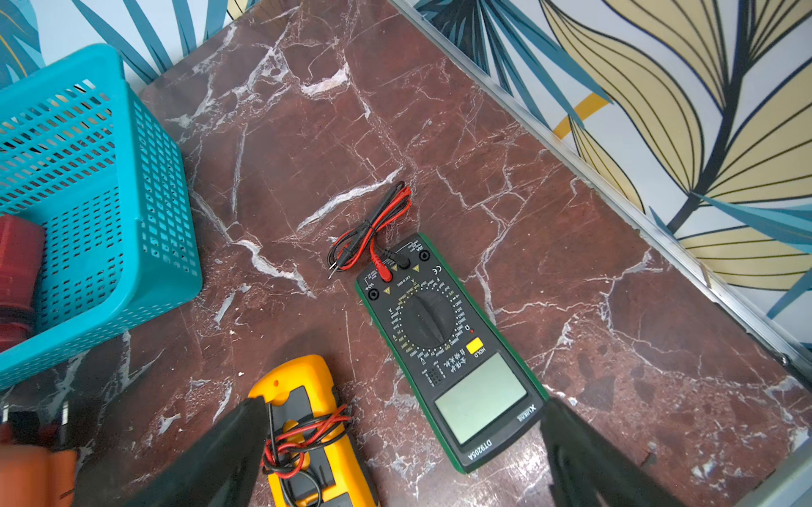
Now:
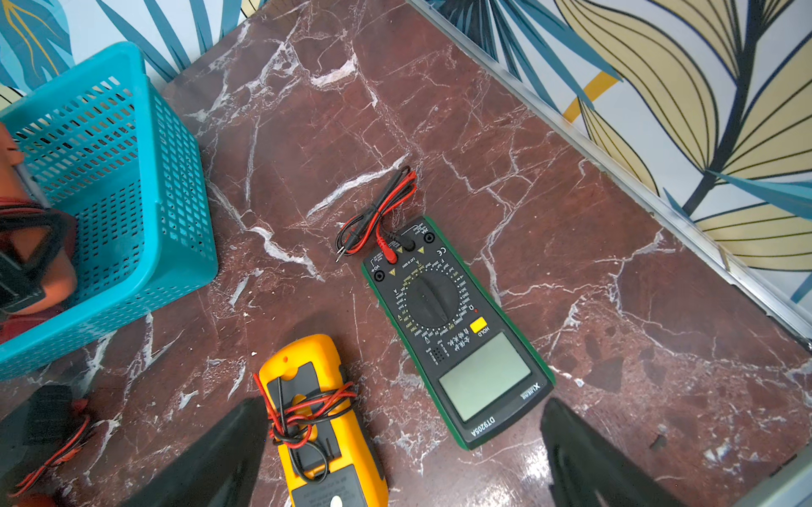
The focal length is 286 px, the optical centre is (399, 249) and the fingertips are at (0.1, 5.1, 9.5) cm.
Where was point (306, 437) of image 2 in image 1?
[298, 465]
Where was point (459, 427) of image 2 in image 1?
[455, 451]
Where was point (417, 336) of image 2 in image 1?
[413, 357]
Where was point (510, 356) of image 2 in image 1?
[506, 377]
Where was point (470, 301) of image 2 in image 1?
[466, 321]
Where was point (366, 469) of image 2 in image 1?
[361, 496]
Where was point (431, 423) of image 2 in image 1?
[426, 445]
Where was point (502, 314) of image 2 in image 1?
[497, 334]
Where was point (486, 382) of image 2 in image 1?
[482, 404]
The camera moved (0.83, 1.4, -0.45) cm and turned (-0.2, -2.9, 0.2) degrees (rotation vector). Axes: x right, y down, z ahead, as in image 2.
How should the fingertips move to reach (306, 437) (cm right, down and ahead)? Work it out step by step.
In image 1: (298, 465)
Lens distortion: small
Without the rotation = (298, 465) rotated by (0.2, 2.9, -0.2) degrees = (315, 460)
Shift in y = 460 - 437 = 23 px
Pixels from centre = 460 - 249 = 211 px
Depth = (focal length × move down - pixels from centre × move ahead) / shift = (286 × 1.4 - 211 × (-0.45)) / 23 = (400.4 - (-94.95)) / 23 = 495.35 / 23 = 21.5 cm
Right of the camera ≈ -7.0 cm
Down from the camera ≈ 13.2 cm
Offset = (right, down, depth) - fingertips = (-7.0, 13.2, 21.5) - (0.1, 5.1, 9.5) = (-7.1, 8.1, 12.0) cm
Is that point where the fingertips would close? no
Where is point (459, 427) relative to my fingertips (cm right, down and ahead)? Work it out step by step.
In image 1: (455, 451)
Lens distortion: small, but non-square pixels can throw off triangulation
Estimated depth ≈ 21.6 cm
Right of the camera ≈ 4.6 cm
Down from the camera ≈ 12.6 cm
Offset = (right, down, depth) - fingertips = (4.6, 12.6, 21.6) - (0.1, 5.1, 9.5) = (4.5, 7.5, 12.1) cm
Is that point where the fingertips would close? no
